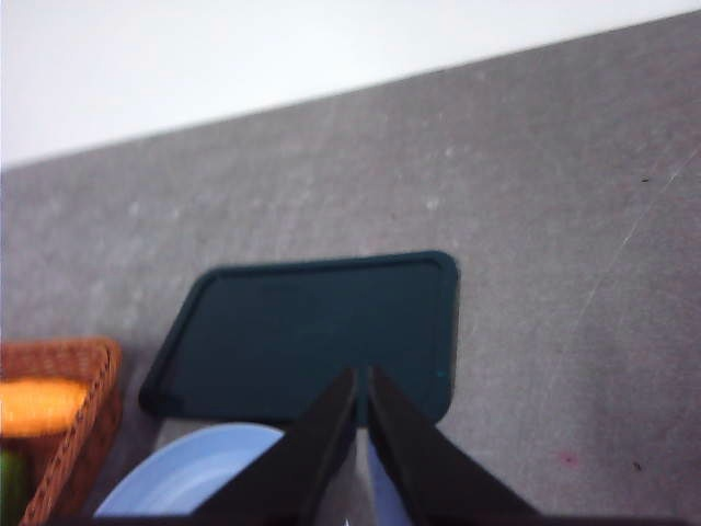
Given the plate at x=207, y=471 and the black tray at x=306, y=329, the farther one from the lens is the black tray.
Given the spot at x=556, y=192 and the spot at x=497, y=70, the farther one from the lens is the spot at x=497, y=70.
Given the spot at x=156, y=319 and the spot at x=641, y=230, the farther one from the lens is the spot at x=156, y=319.
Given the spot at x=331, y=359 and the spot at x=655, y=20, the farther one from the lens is the spot at x=655, y=20.
